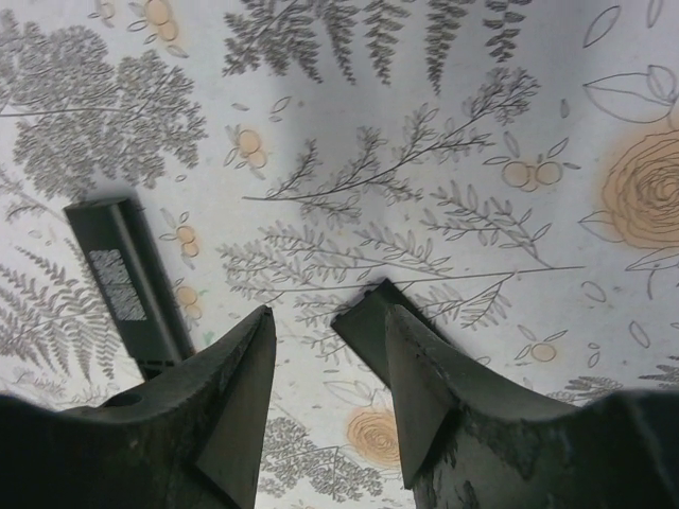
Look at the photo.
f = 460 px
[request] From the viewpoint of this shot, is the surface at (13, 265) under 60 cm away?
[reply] yes
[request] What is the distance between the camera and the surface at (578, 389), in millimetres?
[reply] It's about 193 mm away.
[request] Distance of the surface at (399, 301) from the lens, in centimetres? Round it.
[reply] About 20 cm.
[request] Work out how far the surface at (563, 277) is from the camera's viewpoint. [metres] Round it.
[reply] Somewhere near 0.17 m.
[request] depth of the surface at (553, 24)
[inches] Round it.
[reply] Around 6 in.
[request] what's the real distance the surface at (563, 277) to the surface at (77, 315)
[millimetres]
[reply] Around 267 mm, point to point.
